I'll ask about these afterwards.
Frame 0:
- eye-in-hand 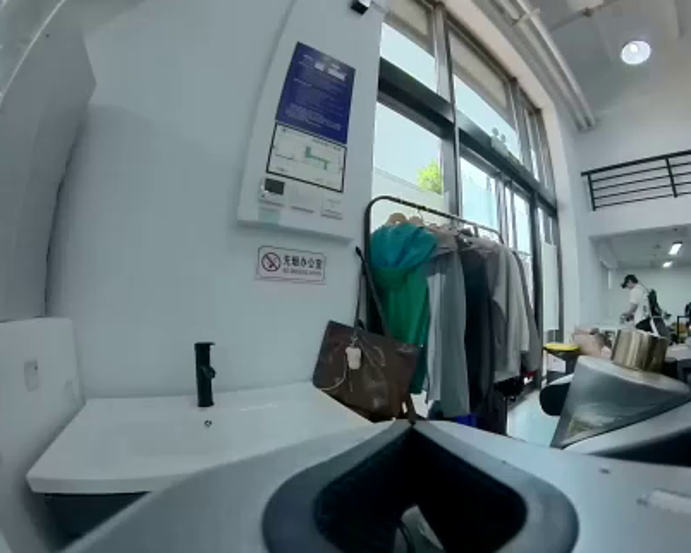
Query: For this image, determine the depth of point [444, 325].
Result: 2.9 feet
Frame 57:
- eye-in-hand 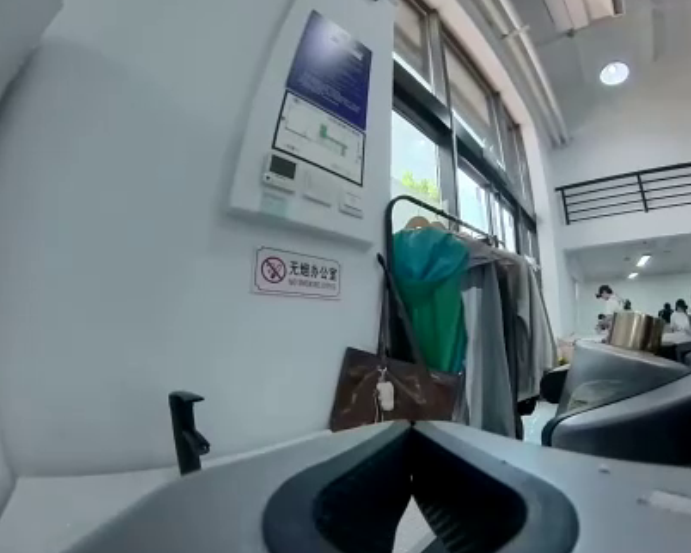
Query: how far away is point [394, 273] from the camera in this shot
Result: 2.7 feet
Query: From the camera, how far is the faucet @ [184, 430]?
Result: 1.2 feet
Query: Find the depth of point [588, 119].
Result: 11.1 feet
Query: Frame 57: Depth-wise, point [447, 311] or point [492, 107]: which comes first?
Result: point [447, 311]
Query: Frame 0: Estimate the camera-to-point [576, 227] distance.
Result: 9.5 feet
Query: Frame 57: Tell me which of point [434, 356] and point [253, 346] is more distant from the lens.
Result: point [434, 356]
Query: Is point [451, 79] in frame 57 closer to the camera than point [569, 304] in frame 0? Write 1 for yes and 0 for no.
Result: 1
